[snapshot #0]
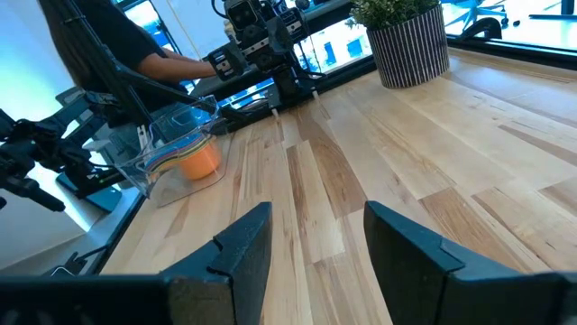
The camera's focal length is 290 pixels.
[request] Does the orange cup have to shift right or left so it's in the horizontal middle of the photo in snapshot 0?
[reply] Right.
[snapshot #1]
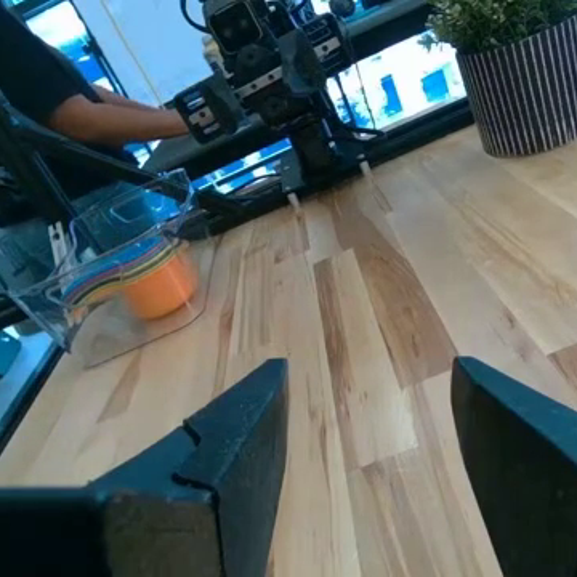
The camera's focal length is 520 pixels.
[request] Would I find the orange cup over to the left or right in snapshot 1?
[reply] Left.
